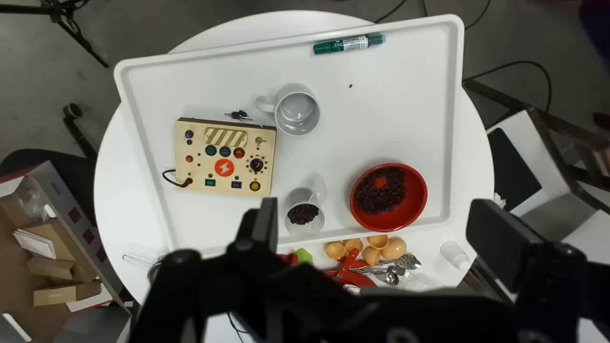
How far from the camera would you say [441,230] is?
0.84 meters

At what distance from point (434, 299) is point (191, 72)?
2.199ft

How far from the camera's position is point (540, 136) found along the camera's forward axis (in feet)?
3.65

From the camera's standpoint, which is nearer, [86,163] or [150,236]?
[150,236]

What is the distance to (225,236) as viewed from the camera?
813mm

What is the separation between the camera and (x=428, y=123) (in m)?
0.73

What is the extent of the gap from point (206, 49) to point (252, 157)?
0.729 feet

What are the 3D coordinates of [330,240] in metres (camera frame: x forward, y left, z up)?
(0.816, -0.061, -0.160)

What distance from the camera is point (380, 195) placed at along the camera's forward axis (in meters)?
0.78

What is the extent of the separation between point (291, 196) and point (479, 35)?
1229 mm

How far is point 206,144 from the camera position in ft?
2.30

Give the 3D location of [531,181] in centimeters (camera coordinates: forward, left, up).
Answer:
(115.9, -75.1, -3.2)

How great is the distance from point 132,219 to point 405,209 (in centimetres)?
61.3

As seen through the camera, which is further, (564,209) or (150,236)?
(564,209)

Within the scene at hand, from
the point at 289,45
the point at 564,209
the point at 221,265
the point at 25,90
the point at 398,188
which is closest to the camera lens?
the point at 221,265

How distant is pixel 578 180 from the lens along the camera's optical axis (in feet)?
3.78

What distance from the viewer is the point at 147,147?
0.72 m

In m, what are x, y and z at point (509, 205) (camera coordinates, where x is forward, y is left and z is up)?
(1.188, -0.696, -0.113)

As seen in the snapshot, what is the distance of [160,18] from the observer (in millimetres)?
1341

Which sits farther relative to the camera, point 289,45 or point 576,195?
point 576,195

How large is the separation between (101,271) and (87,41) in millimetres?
911

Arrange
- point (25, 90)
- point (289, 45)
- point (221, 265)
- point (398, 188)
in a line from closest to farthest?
point (221, 265) < point (289, 45) < point (398, 188) < point (25, 90)

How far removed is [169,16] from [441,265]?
50.47 inches
